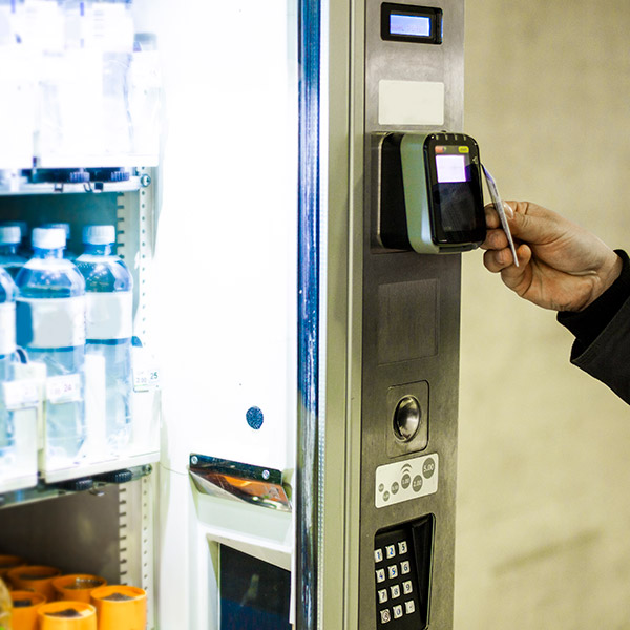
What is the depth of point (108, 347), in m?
1.67
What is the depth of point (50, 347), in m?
1.59
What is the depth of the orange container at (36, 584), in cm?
158.5
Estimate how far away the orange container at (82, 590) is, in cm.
162.7
